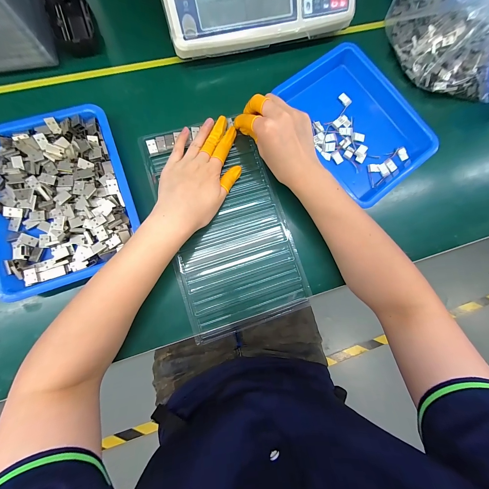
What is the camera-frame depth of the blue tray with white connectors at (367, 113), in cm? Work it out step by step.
Opposite edges: (308, 65), (404, 178)
Real span across the view ~ 22.8 cm
Span in the image = sqrt((404 - 308)**2 + (178 - 65)**2) = 148 px
Focal length ~ 220 px
Depth = focal length * real span / span in the image = 220 * 22.8 / 148 = 33.9 cm
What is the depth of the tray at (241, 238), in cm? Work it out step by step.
Opposite edges: (162, 133), (221, 335)
Real span across the view ~ 29.7 cm
Span in the image = sqrt((221 - 162)**2 + (335 - 133)**2) = 210 px
Depth = focal length * real span / span in the image = 220 * 29.7 / 210 = 31.1 cm
